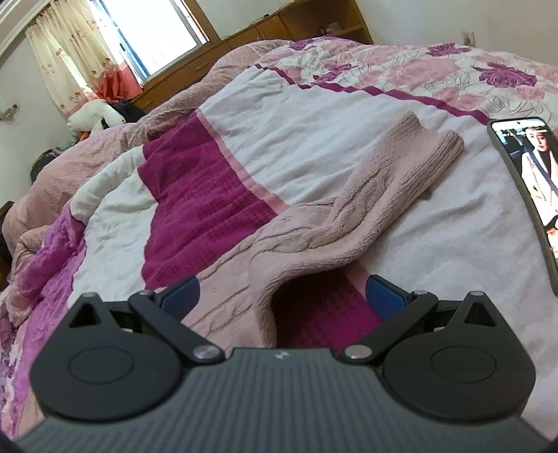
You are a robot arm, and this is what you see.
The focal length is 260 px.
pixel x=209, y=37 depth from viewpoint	211.6 cm.
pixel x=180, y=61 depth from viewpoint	201.6 cm.
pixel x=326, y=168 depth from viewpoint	25.2 cm.
